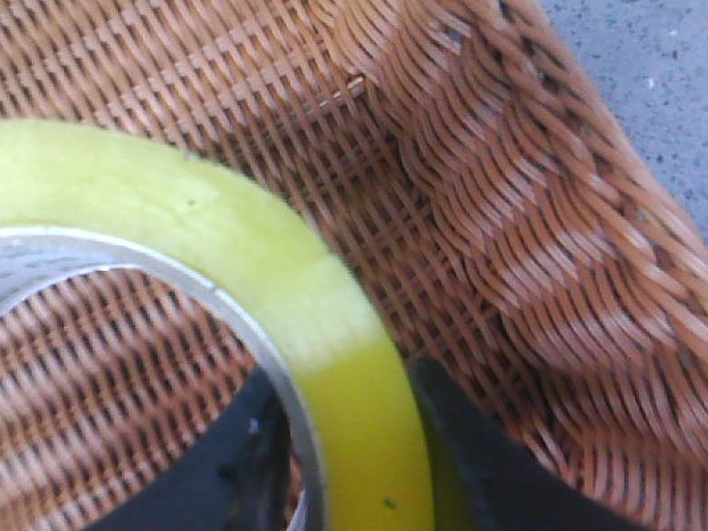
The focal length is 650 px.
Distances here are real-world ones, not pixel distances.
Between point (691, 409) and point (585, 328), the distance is 3.0 centimetres.
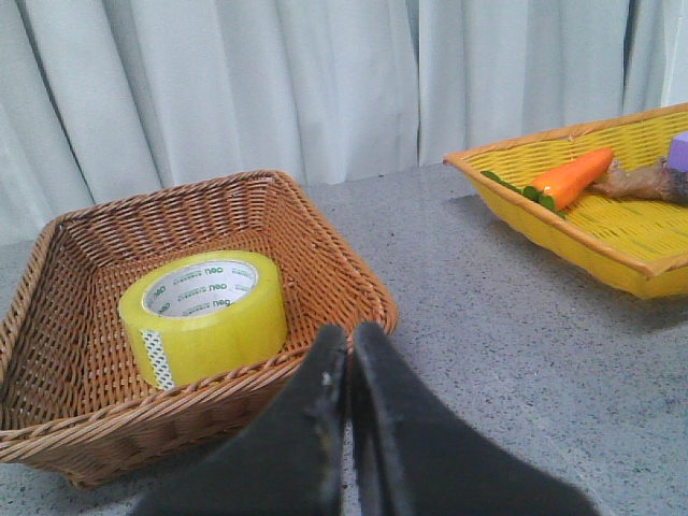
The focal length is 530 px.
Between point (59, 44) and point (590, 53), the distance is 69.4 centimetres.
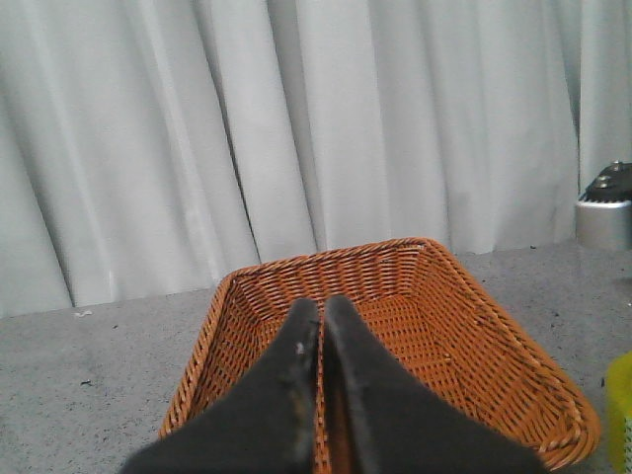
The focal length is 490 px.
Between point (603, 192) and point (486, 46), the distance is 41.5 centimetres.
